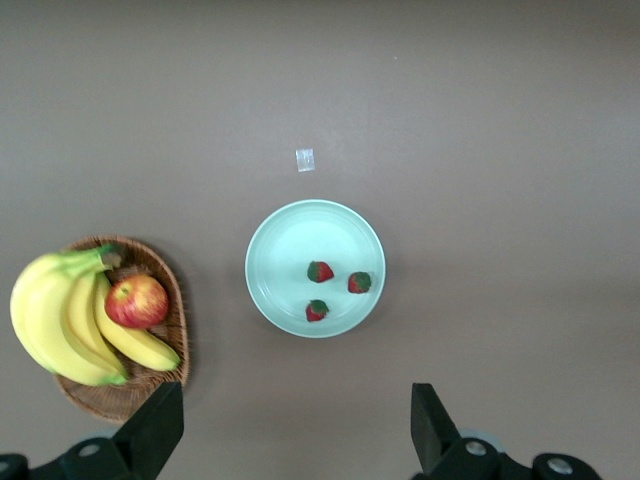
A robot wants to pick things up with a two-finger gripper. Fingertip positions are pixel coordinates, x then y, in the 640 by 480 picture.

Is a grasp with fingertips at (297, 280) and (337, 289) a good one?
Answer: No

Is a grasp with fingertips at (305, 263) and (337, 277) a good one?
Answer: Yes

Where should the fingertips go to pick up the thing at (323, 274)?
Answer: [[318, 287], [323, 253]]

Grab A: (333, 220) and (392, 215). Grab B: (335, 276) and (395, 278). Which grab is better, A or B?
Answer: B

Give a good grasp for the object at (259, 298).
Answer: [[342, 277], [387, 274]]

